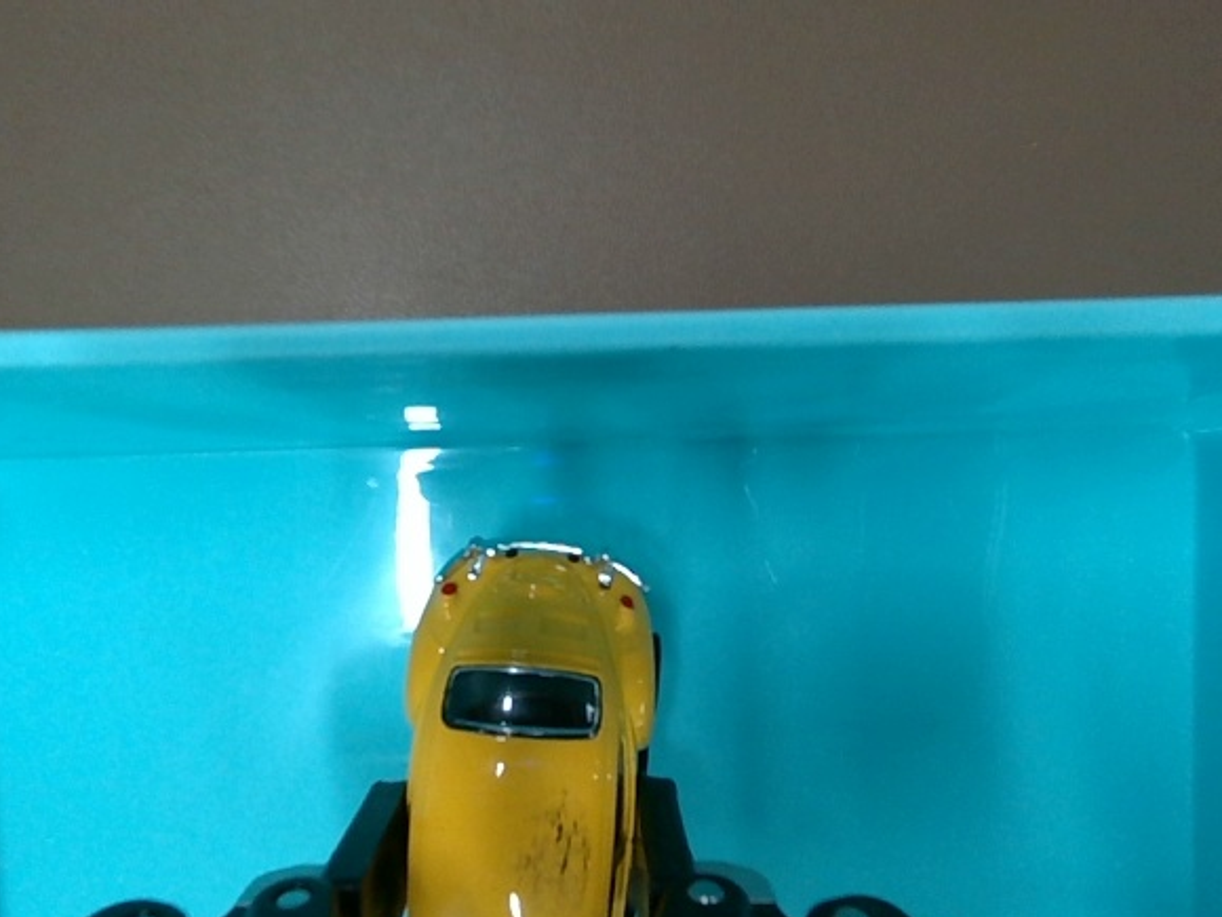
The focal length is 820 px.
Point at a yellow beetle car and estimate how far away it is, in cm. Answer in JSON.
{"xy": [534, 658], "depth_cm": 13.2}
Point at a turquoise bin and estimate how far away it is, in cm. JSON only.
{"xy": [932, 536], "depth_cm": 17.9}
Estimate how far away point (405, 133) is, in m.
0.17
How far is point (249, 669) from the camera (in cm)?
18.1
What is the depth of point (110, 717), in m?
0.18
